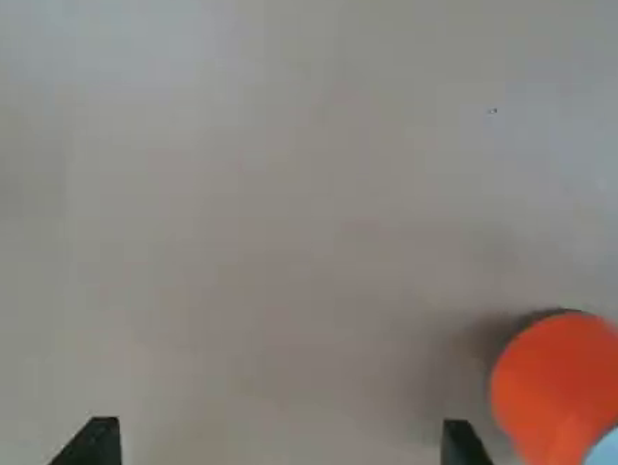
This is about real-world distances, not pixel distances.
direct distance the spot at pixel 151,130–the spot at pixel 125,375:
0.289 m.
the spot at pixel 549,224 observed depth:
0.611 m.
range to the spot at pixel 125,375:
0.645 m.
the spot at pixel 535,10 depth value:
0.569 m.
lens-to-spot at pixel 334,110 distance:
0.588 m.
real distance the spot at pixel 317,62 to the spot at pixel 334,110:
0.052 m.
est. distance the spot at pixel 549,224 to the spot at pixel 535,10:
0.228 m.
